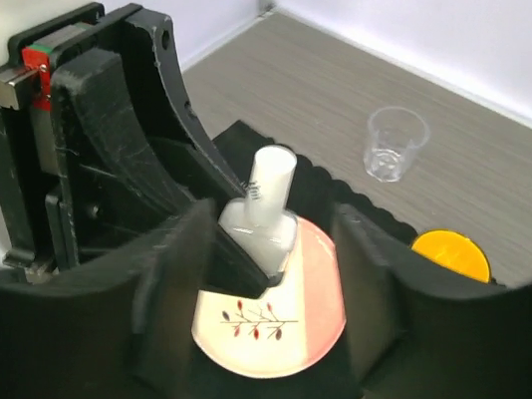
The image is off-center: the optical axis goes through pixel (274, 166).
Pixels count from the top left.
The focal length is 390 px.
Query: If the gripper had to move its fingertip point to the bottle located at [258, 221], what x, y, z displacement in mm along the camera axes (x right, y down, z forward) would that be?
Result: (-4, 5, 10)
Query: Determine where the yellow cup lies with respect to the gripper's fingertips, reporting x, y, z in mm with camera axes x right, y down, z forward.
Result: (213, 82, 319)
